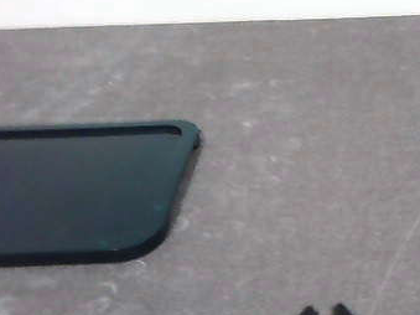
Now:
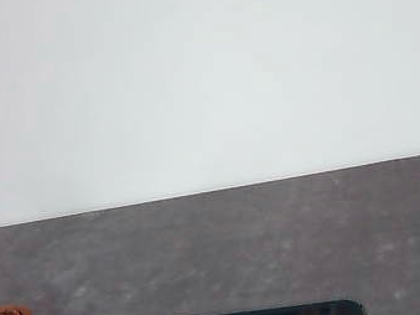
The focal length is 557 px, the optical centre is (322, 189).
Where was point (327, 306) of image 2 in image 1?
[158, 127]
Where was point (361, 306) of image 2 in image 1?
[199, 131]
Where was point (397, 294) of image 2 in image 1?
[245, 123]
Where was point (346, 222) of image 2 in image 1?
[198, 63]
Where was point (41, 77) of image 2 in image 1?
out of view
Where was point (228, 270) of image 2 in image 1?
[33, 93]
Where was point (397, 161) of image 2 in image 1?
[270, 23]
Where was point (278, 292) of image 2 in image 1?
[93, 113]
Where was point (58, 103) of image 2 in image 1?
out of view
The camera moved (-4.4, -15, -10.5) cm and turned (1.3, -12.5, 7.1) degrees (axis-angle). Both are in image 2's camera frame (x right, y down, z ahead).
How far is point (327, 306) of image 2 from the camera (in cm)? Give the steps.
Same point in image 1: (158, 127)
Lens distortion: small
With the camera's turn undone = (158, 127) rotated by (-1.3, 12.5, -7.1) degrees = (279, 155)
Shift in y = 155 - 306 = -151 px
Pixels from centre = 155 - 189 = -34 px
Depth = (focal length * move down - pixels from centre * move ahead) / shift = (557 * (-15) - (-34) * (-10.5)) / (-151) = (-8355 - 357) / (-151) = -8712 / (-151) = 57.7 cm
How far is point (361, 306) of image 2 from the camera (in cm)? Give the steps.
Same point in image 1: (199, 131)
Lens distortion: small
With the camera's turn undone = (199, 131) rotated by (-1.3, 12.5, -7.1) degrees = (317, 153)
Shift in y = 153 - 306 = -153 px
Pixels from centre = 153 - 189 = -36 px
Depth = (focal length * move down - pixels from centre * move ahead) / shift = (557 * (-15) - (-36) * (-10.5)) / (-153) = (-8355 - 378) / (-153) = -8733 / (-153) = 57.1 cm
